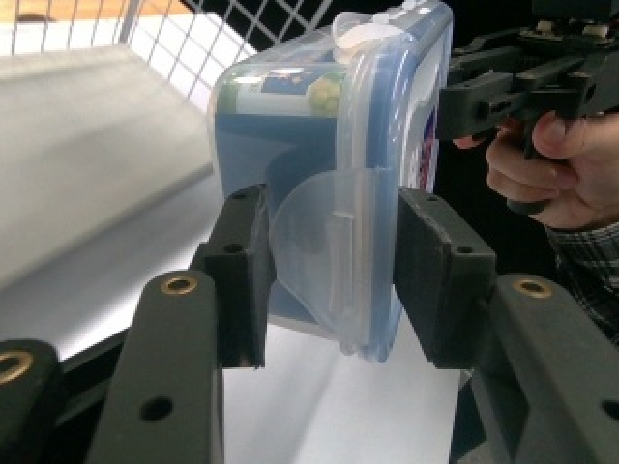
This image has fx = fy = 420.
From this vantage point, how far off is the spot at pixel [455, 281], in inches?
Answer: 3.2 in
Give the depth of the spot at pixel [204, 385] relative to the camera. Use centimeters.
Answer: 5.3 cm
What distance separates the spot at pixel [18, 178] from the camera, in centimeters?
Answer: 25.2 cm
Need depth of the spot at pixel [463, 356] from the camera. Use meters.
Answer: 0.087 m
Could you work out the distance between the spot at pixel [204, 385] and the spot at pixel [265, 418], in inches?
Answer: 8.9 in
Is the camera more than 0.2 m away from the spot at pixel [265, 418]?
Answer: Yep
